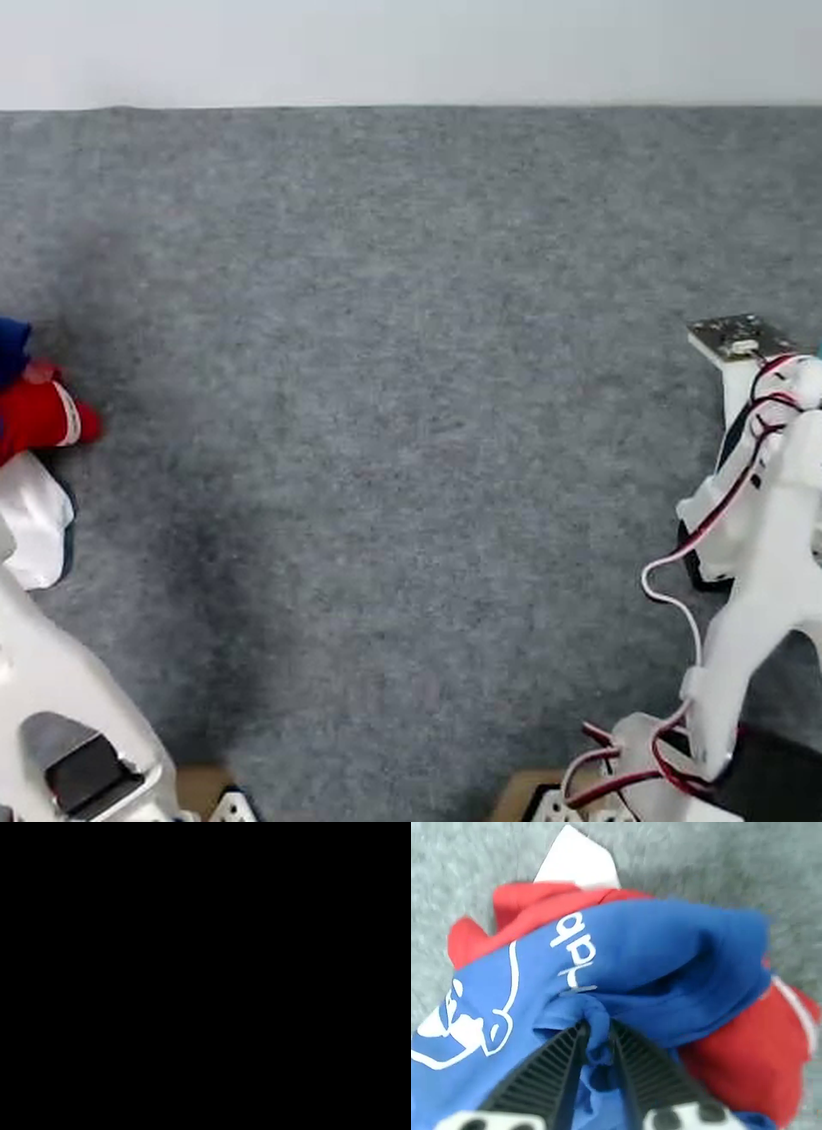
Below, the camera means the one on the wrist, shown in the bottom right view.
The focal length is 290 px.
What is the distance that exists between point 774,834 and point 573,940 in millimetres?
123

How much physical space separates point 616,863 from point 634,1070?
12.9 centimetres

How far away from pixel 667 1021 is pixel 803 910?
103mm

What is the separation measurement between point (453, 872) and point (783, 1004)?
21.5 centimetres

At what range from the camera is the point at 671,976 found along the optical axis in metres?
0.128

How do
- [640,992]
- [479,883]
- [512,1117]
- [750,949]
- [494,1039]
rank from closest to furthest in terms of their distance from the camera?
[512,1117], [750,949], [640,992], [494,1039], [479,883]

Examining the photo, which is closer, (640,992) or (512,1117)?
(512,1117)

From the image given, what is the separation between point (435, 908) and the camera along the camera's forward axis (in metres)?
0.207

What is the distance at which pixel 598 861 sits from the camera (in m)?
0.173

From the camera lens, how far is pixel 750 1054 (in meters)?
0.123

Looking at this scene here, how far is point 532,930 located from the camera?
146mm

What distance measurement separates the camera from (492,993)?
0.156 m

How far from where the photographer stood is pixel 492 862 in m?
0.193

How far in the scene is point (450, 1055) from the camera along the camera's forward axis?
17.8 cm

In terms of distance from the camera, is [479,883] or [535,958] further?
[479,883]

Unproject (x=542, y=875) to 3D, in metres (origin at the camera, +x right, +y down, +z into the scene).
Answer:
(-0.046, -0.064, 0.183)

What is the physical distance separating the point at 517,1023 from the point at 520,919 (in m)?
0.053

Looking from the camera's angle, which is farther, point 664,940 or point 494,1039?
point 494,1039

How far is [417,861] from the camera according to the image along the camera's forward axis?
8.09 inches

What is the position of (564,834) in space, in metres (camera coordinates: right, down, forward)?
(-0.031, -0.086, 0.177)

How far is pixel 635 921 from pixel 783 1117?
0.323 feet

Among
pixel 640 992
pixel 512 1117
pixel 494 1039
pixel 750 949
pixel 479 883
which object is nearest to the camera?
pixel 512 1117

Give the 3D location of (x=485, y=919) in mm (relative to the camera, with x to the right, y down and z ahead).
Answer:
(-89, -40, 200)
